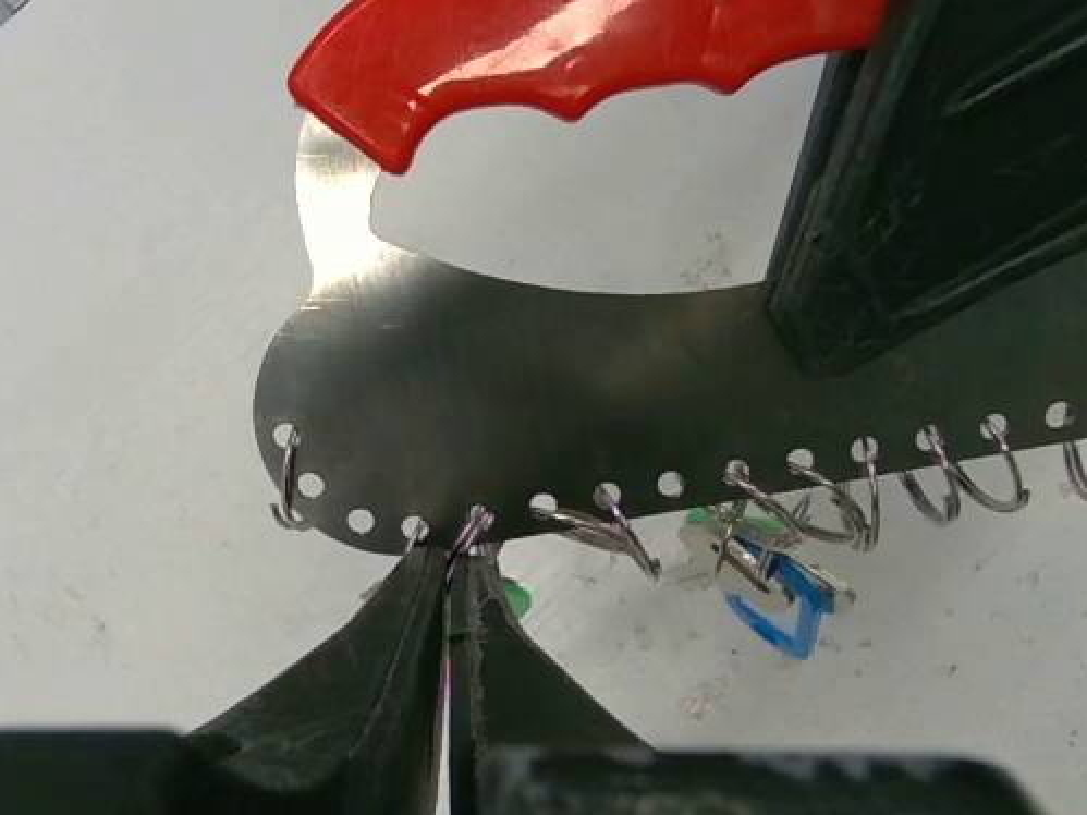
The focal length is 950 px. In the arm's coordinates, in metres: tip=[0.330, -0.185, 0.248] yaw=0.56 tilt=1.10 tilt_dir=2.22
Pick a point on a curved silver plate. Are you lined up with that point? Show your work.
Curved silver plate: pixel (471, 391)
Where the gripper would land, going straight down: (570, 626)
Error right in the picture ≈ 0.006 m (measured in the arm's xy plane; from this camera angle, the point appears left of the landing spot)
Error up in the picture ≈ 0.026 m
Picture right, in the arm's axes = (cos(yaw), sin(yaw)) = (cos(0.56), sin(0.56)) = (0.847, 0.531)
Picture up, in the arm's axes = (-sin(yaw), cos(yaw)) = (-0.531, 0.847)
Move = error right · picture right + error up · picture up = 0.006 · (0.847, 0.531) + 0.026 · (-0.531, 0.847) = (-0.009, 0.025) m
Target = tip + move = (0.330, -0.185) + (-0.009, 0.025) = (0.321, -0.160) m
Distance to move = √((-0.009)² + 0.025²) = 0.027 m
Lined up (within 0.02 m)? 0.027 ≥ 0.02, so no
